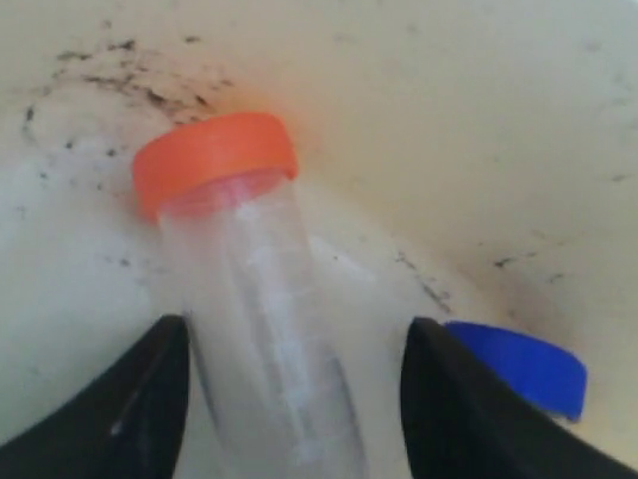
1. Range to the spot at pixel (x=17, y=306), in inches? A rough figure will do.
It's roughly 4 inches from the lens.
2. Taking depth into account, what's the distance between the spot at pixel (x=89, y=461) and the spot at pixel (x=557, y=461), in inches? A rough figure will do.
Best guess: 2 inches.
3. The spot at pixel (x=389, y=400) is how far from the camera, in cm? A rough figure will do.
I'd say 14 centimeters.
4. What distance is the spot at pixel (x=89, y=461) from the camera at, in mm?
Its depth is about 69 millimeters.
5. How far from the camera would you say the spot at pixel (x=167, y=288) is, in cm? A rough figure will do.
About 12 centimeters.
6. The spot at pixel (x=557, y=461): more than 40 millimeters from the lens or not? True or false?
True
